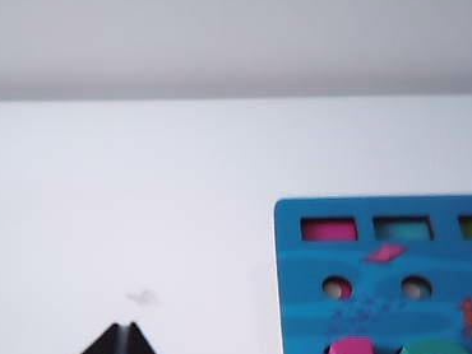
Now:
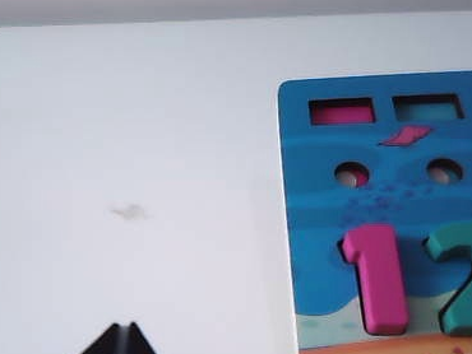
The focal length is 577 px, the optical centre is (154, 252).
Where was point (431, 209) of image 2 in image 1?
[404, 321]
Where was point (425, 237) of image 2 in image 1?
[398, 348]
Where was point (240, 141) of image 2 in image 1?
[243, 235]
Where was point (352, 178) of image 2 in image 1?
[338, 290]
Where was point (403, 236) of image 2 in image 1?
[380, 347]
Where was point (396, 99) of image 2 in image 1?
[375, 219]
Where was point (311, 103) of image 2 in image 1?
[303, 220]
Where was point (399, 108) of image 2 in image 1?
[379, 227]
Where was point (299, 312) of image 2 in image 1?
out of view
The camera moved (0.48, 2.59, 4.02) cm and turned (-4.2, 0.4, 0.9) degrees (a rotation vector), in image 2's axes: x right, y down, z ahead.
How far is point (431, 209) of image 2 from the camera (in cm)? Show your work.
Match in image 1: (404, 321)
Lens distortion: small
With the camera's turn undone = (404, 321) rotated by (4.2, -0.4, -0.9) degrees = (399, 274)
Parallax in y = 274 − 209 = 65 px
Pixels from centre = 274 − 252 = 22 px
Depth = (focal length × move down − pixels from centre × move ahead) / parallax = (577 × 2.59 − 22 × 4.02) / 65 = (1494.43 − 88.44) / 65 = 1405.99 / 65 = 21.6 cm
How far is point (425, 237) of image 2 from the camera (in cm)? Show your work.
Match in image 1: (398, 348)
Lens distortion: small
With the camera's turn undone = (398, 348) rotated by (4.2, -0.4, -0.9) degrees = (392, 301)
Parallax in y = 301 − 237 = 64 px
Pixels from centre = 301 − 252 = 49 px
Depth = (focal length × move down − pixels from centre × move ahead) / parallax = (577 × 2.59 − 49 × 4.02) / 64 = (1494.43 − 196.98) / 64 = 1297.45 / 64 = 20.3 cm
